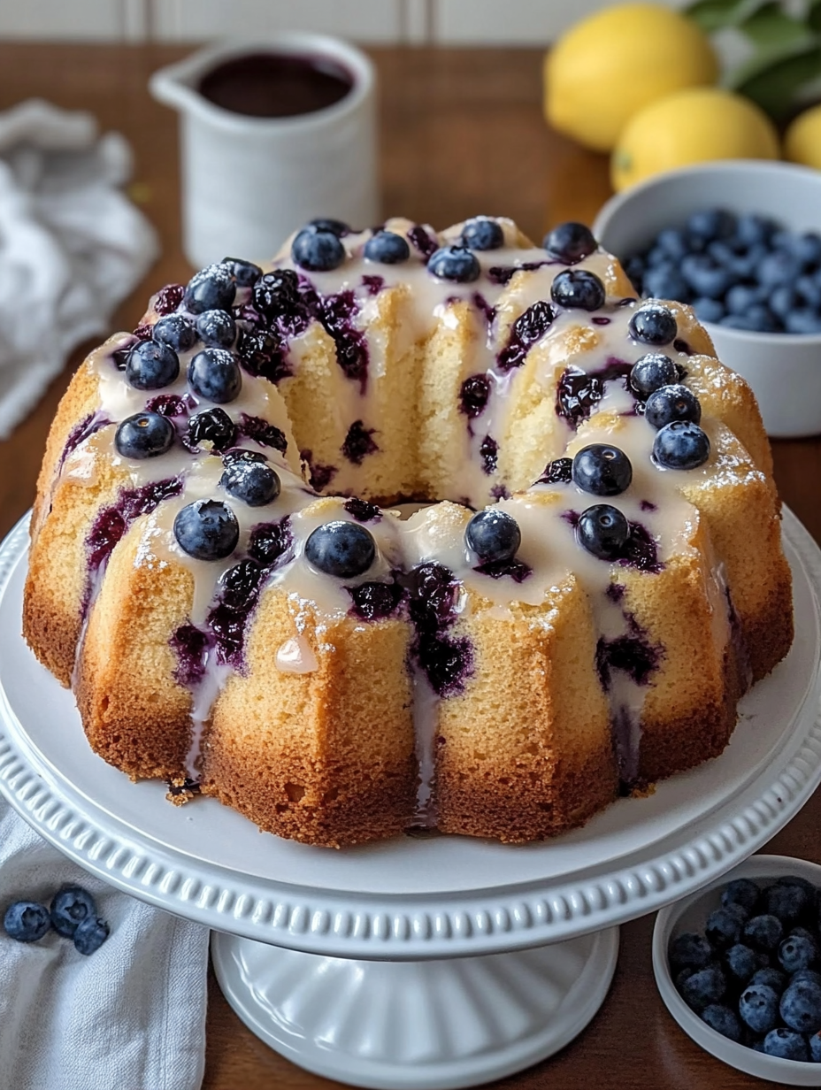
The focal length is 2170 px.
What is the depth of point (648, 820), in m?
0.64
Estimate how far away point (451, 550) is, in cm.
63.7
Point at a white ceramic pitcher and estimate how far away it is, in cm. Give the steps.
Location: (270, 155)
Edges: (182, 201), (374, 100)
Size in the image = √((374 − 182)² + (201 − 100)²) = 217 px
Physical size ≈ 9.7 cm
Depth = focal length × physical size / size in the image = 2170 × 9.7 / 217 = 97.0 cm
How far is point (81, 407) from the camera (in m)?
0.70
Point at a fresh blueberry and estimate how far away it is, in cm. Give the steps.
Location: (341, 549)
Edges: (305, 545), (375, 553)
Size in the image = √((375 − 305)² + (553 − 545)²) = 70 px
Physical size ≈ 2.0 cm
Depth = focal length × physical size / size in the image = 2170 × 2.0 / 70 = 62.0 cm
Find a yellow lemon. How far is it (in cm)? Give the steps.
Location: (691, 133)
Edges: (613, 153), (768, 118)
Size in the image = √((768 − 613)² + (153 − 118)²) = 159 px
Physical size ≈ 7.5 cm
Depth = focal length × physical size / size in the image = 2170 × 7.5 / 159 = 102.4 cm
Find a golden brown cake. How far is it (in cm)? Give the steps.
Location: (439, 604)
Edges: (35, 544), (777, 527)
Size in the image = √((777 − 35)² + (544 − 527)²) = 742 px
Physical size ≈ 22.4 cm
Depth = focal length × physical size / size in the image = 2170 × 22.4 / 742 = 65.5 cm
